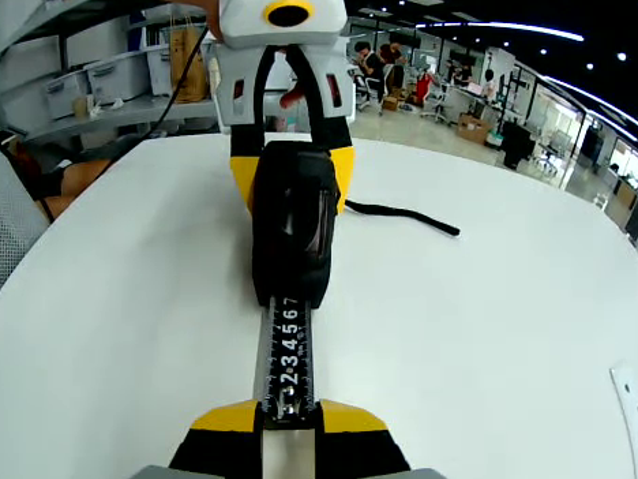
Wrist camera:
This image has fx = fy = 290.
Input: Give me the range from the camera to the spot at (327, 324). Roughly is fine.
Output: 17 centimeters
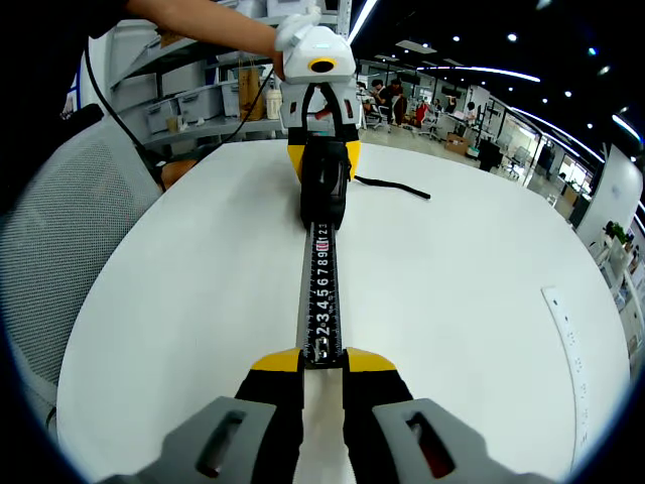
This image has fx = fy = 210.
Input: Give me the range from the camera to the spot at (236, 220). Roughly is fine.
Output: 23 centimeters
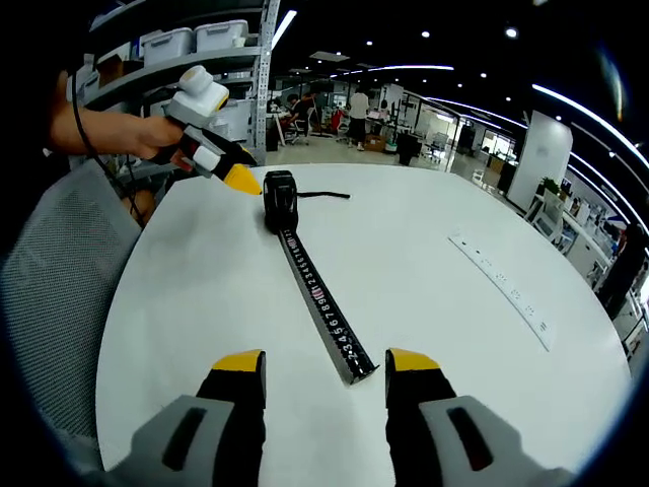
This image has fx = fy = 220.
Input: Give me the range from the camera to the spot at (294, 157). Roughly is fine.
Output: 329 centimeters
